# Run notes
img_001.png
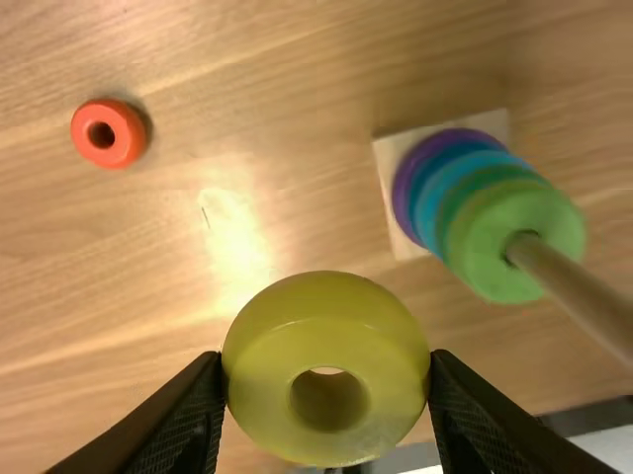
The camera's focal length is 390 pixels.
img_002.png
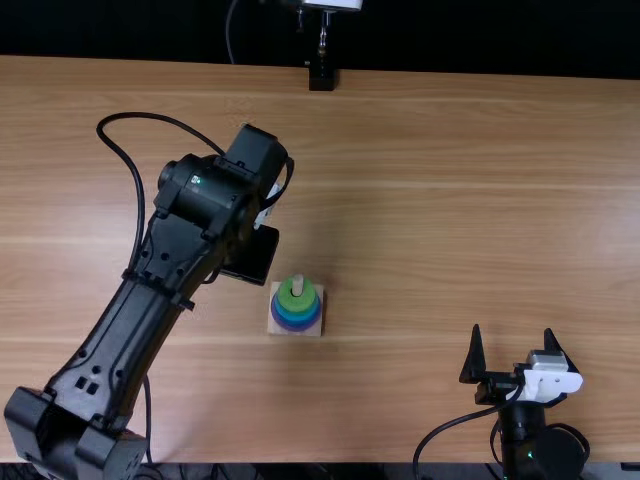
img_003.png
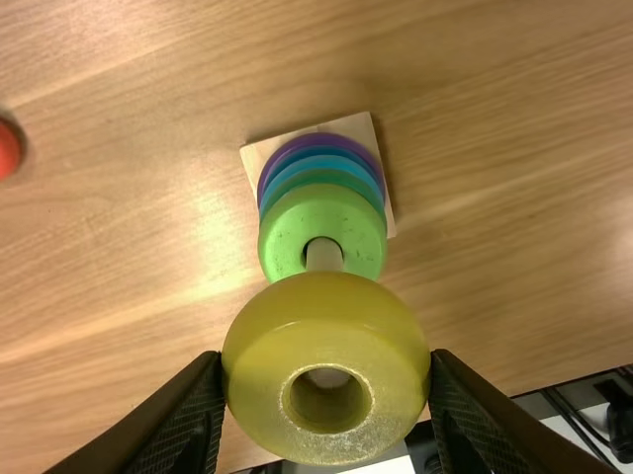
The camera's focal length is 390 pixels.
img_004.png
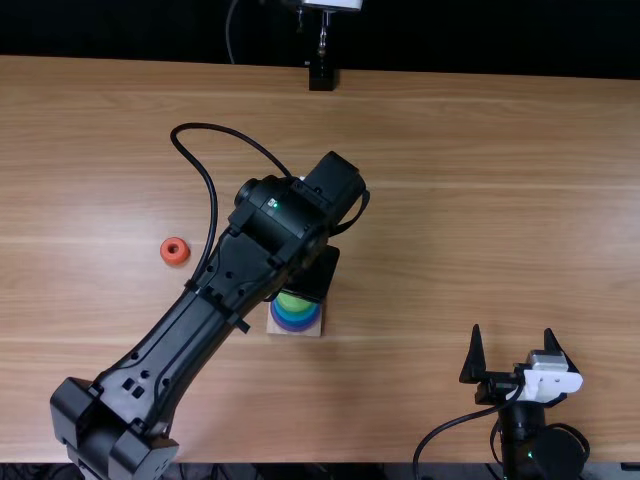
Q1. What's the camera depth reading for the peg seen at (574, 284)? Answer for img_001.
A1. 11.9 cm

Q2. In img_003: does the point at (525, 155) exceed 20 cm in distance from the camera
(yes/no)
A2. yes

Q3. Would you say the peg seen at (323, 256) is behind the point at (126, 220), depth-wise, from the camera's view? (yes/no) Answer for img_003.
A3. no

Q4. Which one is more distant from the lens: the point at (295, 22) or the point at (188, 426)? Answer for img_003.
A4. the point at (295, 22)

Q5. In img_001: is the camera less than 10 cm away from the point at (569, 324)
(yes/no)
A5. no

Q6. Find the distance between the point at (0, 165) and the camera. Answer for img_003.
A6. 24.1 cm

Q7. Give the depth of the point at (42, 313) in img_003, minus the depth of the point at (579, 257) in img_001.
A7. 14.1 cm

